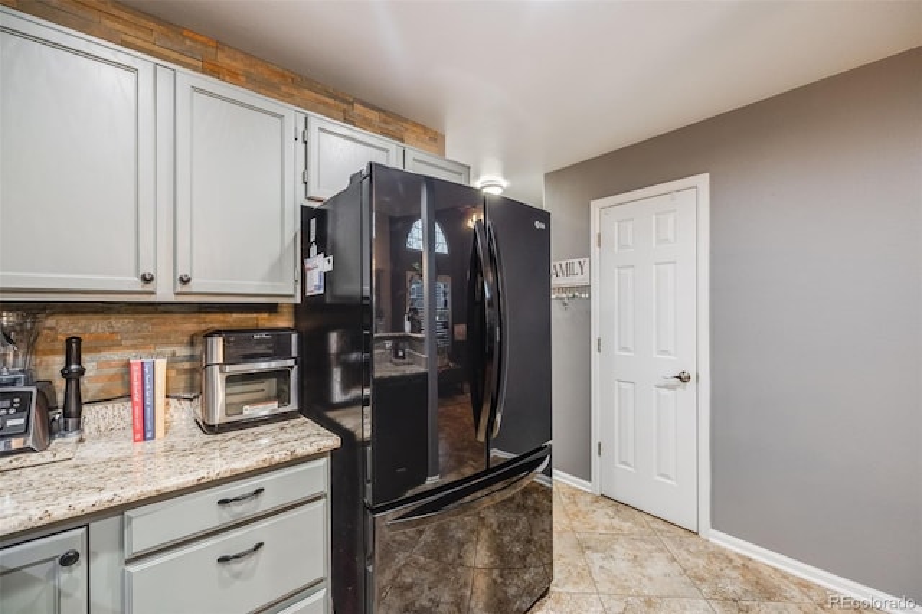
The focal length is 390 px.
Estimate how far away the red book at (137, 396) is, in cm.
134.5
